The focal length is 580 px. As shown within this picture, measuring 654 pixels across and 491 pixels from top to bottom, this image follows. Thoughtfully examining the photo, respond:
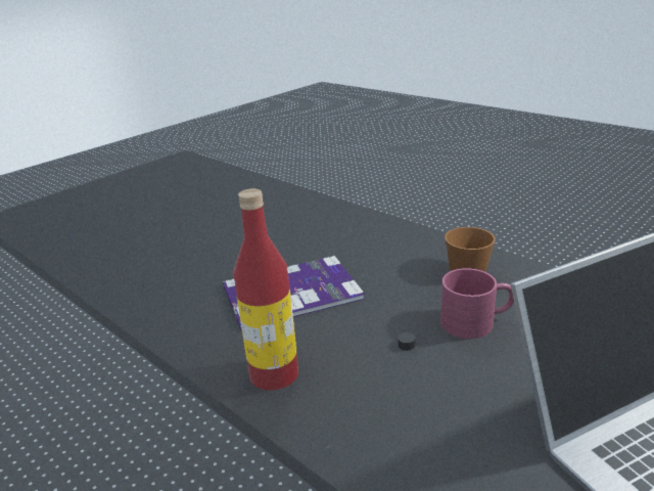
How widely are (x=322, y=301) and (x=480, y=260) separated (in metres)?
0.298

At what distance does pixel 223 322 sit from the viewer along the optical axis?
3.355ft

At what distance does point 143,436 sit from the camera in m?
2.073

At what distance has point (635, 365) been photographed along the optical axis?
768 mm

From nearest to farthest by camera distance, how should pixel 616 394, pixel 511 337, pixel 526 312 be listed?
1. pixel 526 312
2. pixel 616 394
3. pixel 511 337

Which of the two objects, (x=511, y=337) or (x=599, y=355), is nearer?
(x=599, y=355)

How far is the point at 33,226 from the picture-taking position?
1439mm

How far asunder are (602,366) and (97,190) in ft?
4.498

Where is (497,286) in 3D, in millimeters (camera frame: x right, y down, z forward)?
(277, 67, 943)

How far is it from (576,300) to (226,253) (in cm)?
74.8

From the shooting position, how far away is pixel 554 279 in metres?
0.718

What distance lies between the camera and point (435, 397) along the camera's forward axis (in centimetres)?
82.7

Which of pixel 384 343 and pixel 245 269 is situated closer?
pixel 245 269

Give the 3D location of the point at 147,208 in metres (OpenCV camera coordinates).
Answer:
(-0.464, -0.097, 1.498)

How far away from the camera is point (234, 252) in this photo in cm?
125.5

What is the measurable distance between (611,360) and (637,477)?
0.144 metres

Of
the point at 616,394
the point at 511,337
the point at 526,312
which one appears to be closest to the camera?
the point at 526,312

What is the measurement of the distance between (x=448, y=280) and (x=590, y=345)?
0.904 feet

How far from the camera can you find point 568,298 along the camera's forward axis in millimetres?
726

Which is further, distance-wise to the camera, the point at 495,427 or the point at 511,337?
the point at 511,337

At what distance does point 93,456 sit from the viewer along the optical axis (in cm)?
200.3

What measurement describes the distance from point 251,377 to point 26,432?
5.492 feet

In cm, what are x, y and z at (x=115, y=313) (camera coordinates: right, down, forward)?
(-39.0, 12.6, 107.0)
